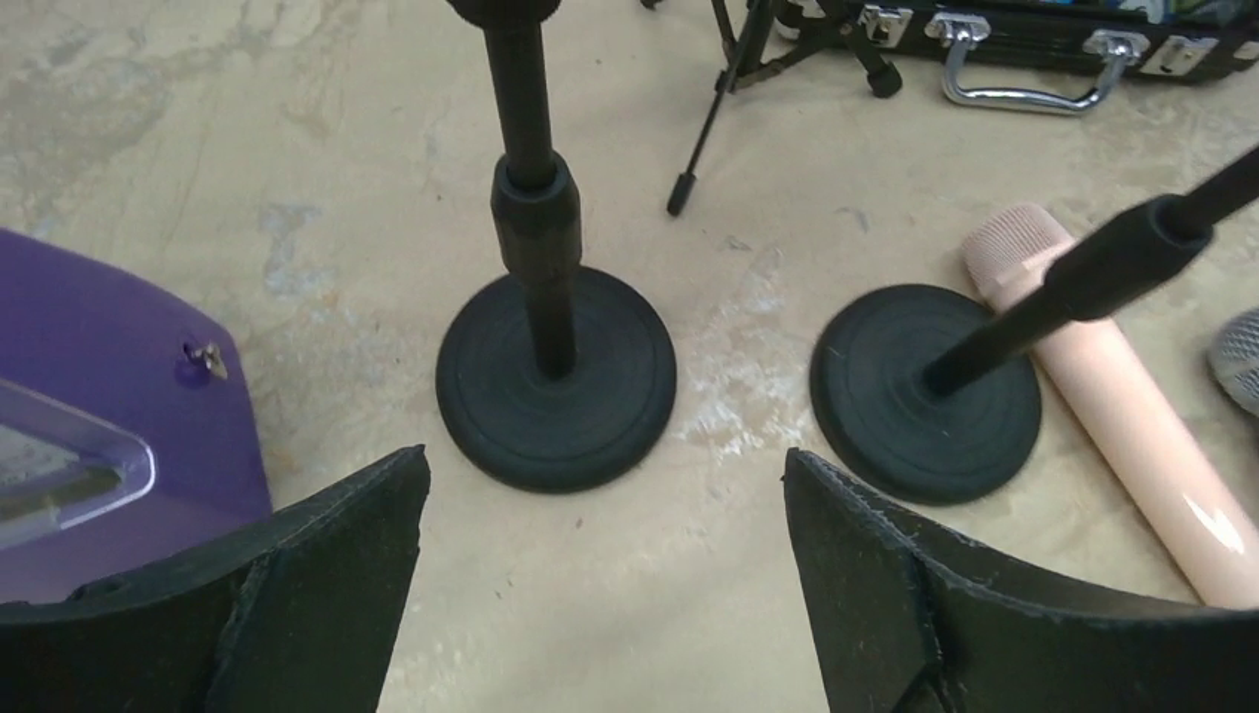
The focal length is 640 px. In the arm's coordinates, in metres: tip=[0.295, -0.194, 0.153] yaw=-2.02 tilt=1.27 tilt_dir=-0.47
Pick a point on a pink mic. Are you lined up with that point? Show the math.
Pink mic: at (1200, 520)
Spot straight below the gripper: (600, 550)
Gap right in the image ≈ 0.254 m
Gap up in the image ≈ 0.010 m
Image right, in the arm's axes = (cos(yaw), sin(yaw)) = (cos(-2.02), sin(-2.02)) = (-0.434, -0.901)
Image up, in the arm's axes = (-sin(yaw), cos(yaw)) = (0.901, -0.434)
Move = gap right × image right + gap up × image up = 0.254 × (-0.434, -0.901) + 0.010 × (0.901, -0.434) = (-0.101, -0.233) m
Goal = tip + move = (0.295, -0.194) + (-0.101, -0.233) = (0.194, -0.427) m
Distance to move = √((-0.101)² + (-0.233)²) = 0.254 m
Lined up (within 0.02 m)? 0.254 ≥ 0.02, so no
